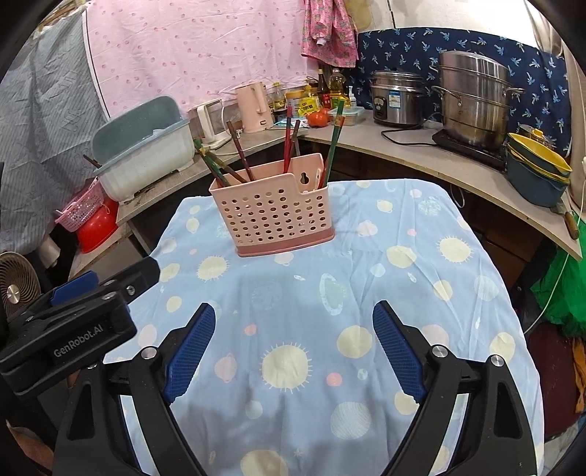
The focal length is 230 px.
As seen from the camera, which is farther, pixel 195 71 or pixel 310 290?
pixel 195 71

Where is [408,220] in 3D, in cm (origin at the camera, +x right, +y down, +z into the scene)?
(22.0, -5.0, 40.2)

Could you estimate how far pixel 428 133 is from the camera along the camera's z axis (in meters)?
0.743

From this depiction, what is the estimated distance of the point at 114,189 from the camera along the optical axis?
1.955 ft

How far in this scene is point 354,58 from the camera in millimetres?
921

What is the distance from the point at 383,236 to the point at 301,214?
0.154 metres

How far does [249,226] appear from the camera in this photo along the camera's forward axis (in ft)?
1.243

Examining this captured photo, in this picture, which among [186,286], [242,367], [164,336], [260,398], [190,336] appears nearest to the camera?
[190,336]

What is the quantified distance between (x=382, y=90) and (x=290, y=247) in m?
0.815

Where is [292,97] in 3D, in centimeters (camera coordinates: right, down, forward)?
(-1.2, -77.4, 100.3)

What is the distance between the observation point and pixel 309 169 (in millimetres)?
378

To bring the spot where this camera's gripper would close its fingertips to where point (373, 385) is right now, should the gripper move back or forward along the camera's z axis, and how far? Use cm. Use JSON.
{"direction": "forward", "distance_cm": 8.6}

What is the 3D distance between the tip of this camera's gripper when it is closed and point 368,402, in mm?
176

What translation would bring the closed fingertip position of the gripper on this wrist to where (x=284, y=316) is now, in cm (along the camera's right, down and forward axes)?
(-1.6, 6.2, 18.4)

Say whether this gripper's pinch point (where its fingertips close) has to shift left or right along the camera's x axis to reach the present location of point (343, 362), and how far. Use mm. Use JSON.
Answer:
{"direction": "right", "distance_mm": 58}

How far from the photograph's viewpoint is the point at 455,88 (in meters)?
0.438

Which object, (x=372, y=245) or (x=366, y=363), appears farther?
(x=372, y=245)

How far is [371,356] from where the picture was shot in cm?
24.4

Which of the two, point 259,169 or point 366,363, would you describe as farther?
point 259,169

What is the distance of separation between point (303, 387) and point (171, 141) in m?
0.808

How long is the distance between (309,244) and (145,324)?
0.338 meters

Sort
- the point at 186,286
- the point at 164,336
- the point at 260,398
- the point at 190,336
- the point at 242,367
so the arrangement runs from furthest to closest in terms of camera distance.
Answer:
the point at 186,286
the point at 164,336
the point at 242,367
the point at 260,398
the point at 190,336

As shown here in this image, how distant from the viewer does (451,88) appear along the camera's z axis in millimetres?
454

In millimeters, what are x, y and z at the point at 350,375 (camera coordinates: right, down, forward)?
(66, 152, 233)

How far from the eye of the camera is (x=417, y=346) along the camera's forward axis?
0.072 m

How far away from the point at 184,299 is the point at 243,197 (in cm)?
20.7

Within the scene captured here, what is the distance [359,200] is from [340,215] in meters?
0.061
